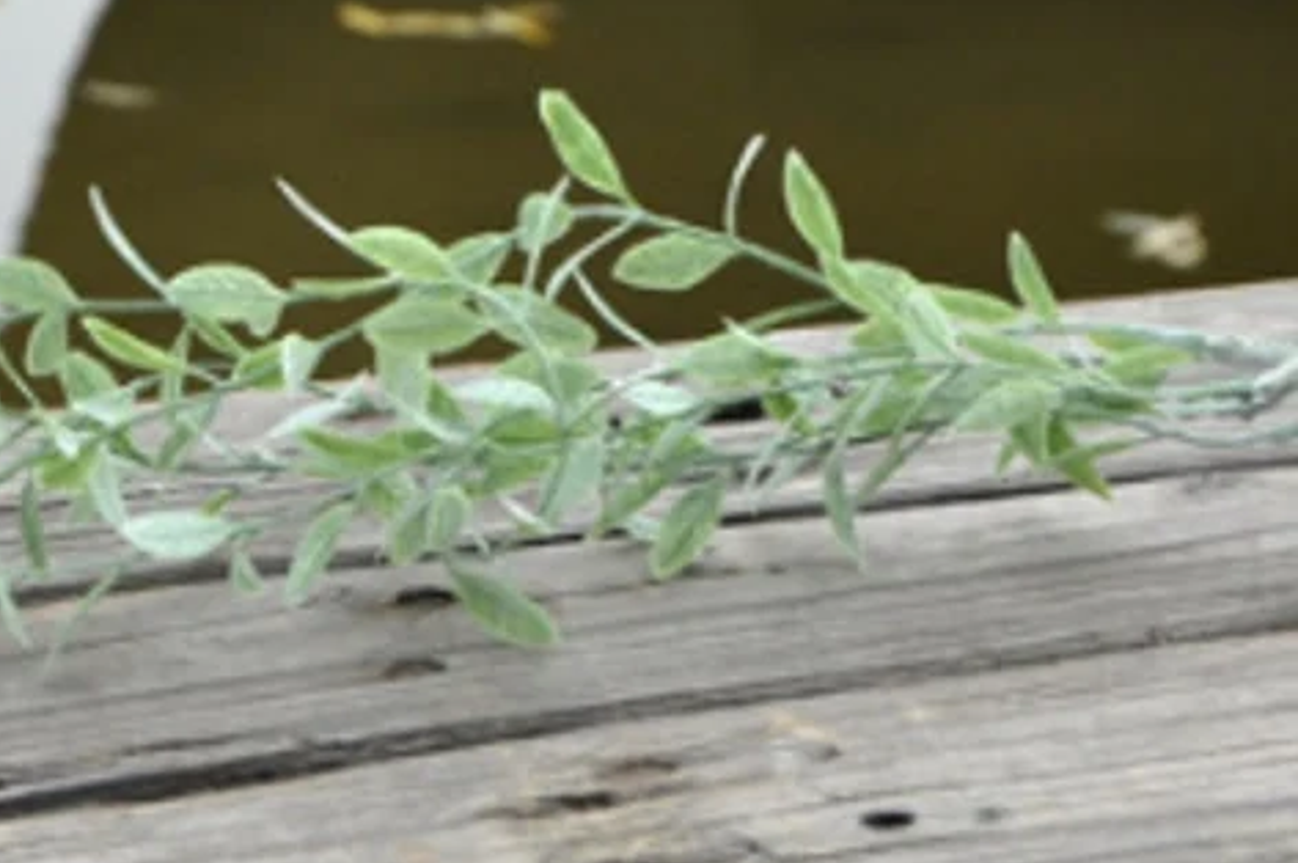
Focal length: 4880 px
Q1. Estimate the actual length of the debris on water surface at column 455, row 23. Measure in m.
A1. 0.12 m

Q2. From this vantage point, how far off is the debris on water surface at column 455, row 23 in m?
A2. 2.70 m

